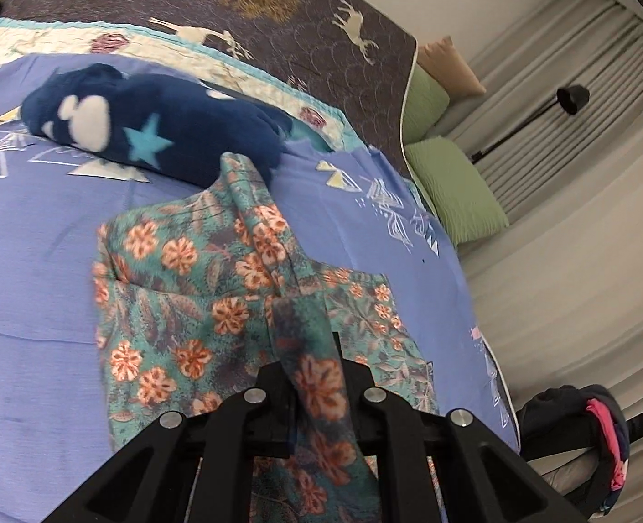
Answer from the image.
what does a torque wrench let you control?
how tightly a bolt gets turned
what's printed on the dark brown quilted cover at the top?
it has pale deer-like animals printed on it.
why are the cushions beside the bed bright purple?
they're not purple, they're mostly green
Camera-to-point [366, 500] range?
2.4 inches
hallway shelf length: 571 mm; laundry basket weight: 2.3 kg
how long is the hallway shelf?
the hallway shelf is 571 mm long.
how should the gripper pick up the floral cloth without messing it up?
pinch it gently by an edge and lift slowly so it doesn't bunch up or drag the sheet along.
